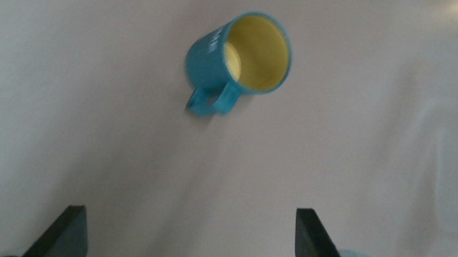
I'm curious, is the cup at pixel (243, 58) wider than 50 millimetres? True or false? true
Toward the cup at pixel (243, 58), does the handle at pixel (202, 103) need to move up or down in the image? up
